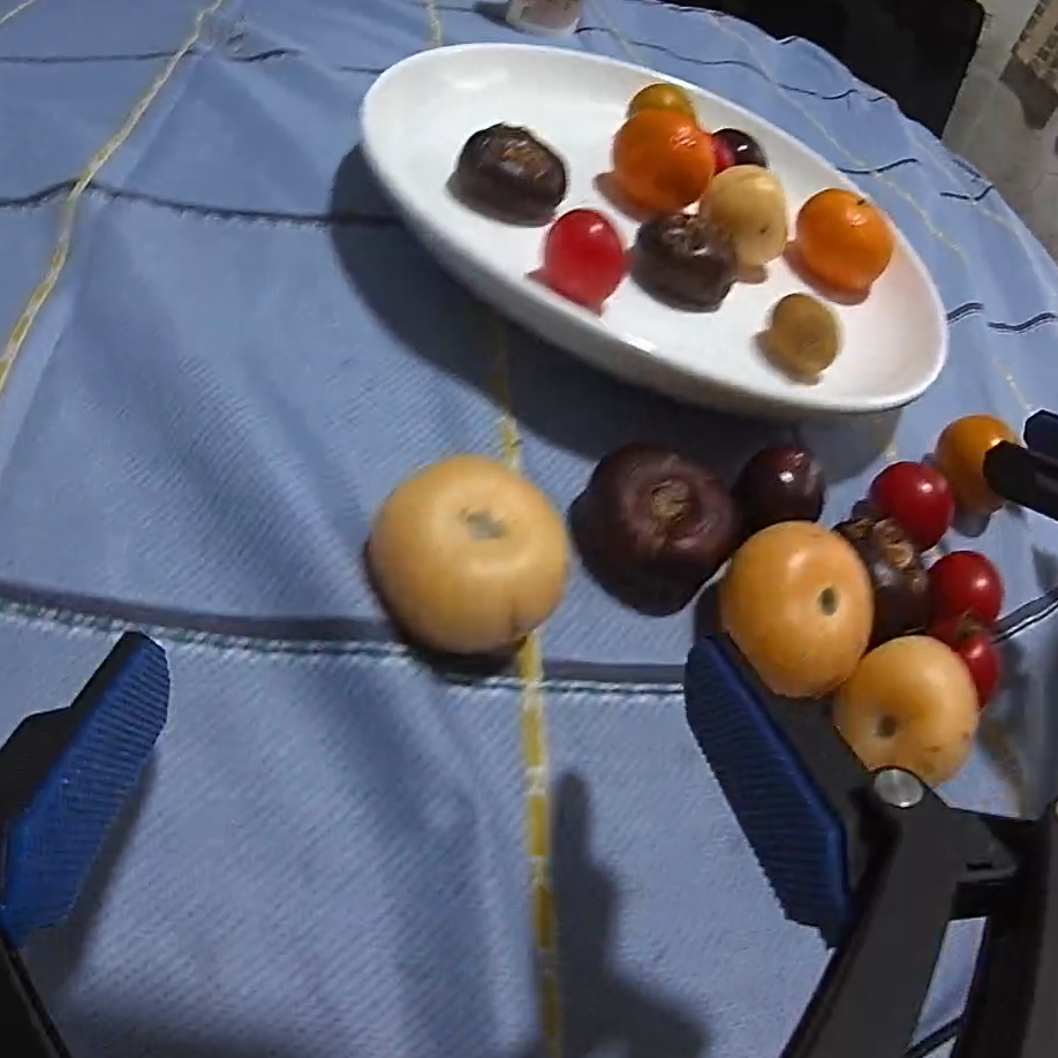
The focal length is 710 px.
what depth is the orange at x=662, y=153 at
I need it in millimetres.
That's 258 millimetres.

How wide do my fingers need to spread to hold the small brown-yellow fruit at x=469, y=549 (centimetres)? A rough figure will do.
Close to 4 centimetres.

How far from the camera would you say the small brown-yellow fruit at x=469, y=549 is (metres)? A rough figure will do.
The small brown-yellow fruit at x=469, y=549 sits about 0.14 metres away.

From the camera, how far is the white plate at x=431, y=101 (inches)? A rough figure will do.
It's roughly 11 inches from the lens.

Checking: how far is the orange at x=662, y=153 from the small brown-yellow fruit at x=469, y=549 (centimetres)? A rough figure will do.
It comes to 20 centimetres.

